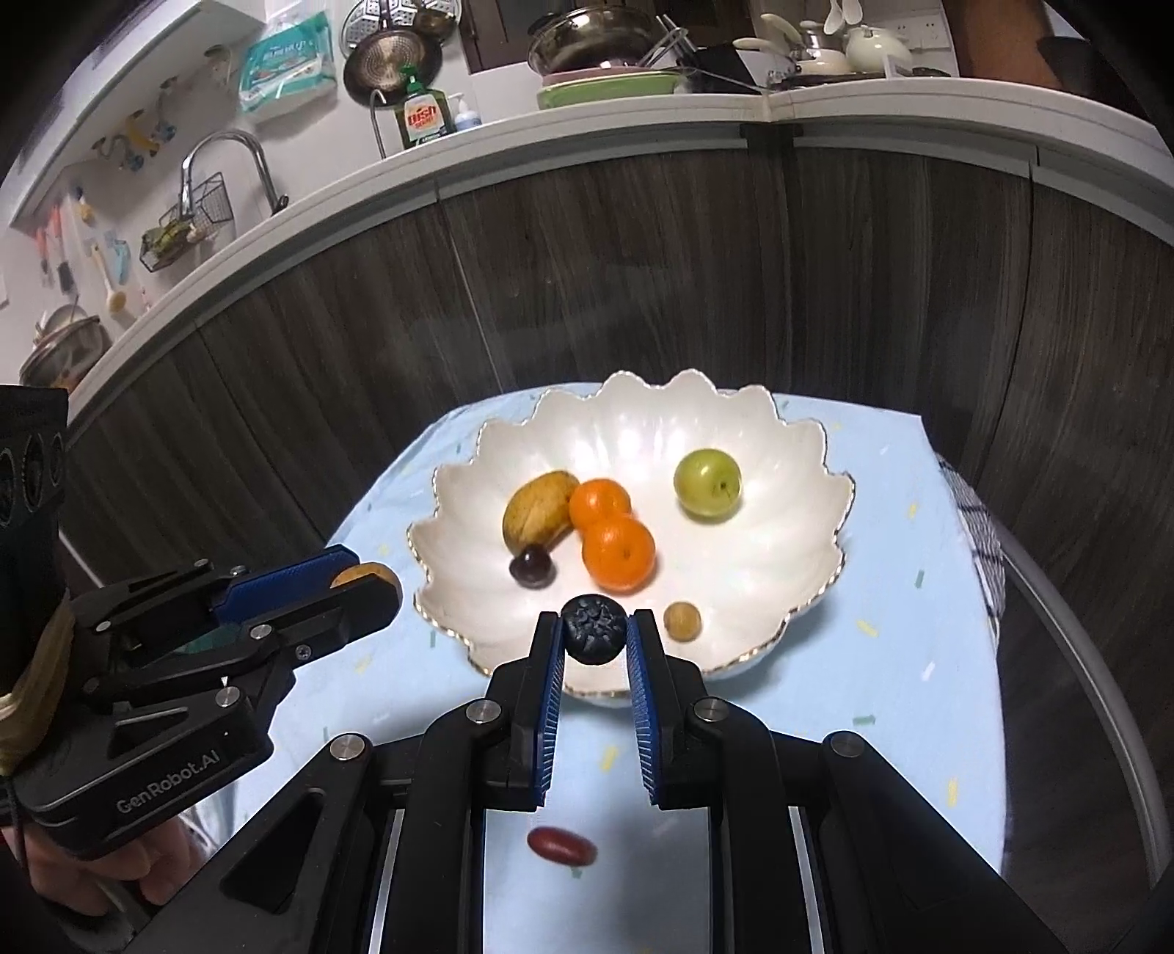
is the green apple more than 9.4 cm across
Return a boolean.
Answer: False
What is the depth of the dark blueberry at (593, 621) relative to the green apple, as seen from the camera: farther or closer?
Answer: Closer.
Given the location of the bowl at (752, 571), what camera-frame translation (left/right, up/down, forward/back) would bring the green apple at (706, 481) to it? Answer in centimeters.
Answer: 2.7 cm right, then 5.9 cm down, then 1.9 cm back.
